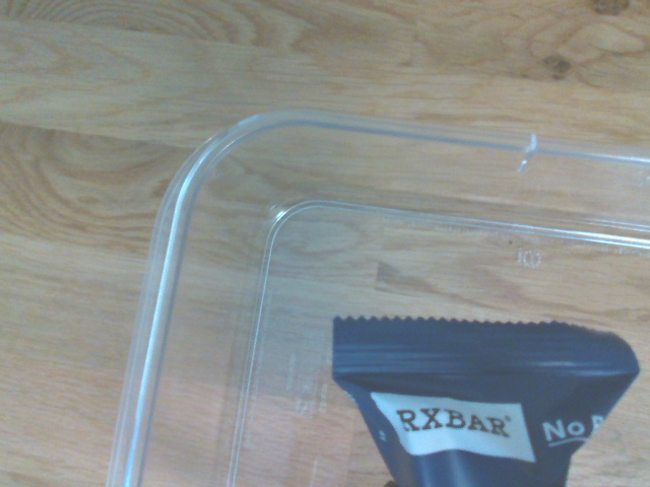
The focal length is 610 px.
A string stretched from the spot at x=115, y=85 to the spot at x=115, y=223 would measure 6.7 cm.
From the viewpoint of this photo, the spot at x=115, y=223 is 29.0 cm away.
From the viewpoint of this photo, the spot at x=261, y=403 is 27.7 cm away.
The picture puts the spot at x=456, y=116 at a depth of 28.6 cm.
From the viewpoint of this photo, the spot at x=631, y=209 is 27.5 cm away.
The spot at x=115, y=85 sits 29.8 cm from the camera.
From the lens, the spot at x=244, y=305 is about 28.2 cm away.
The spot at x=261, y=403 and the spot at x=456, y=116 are 15.9 cm apart.
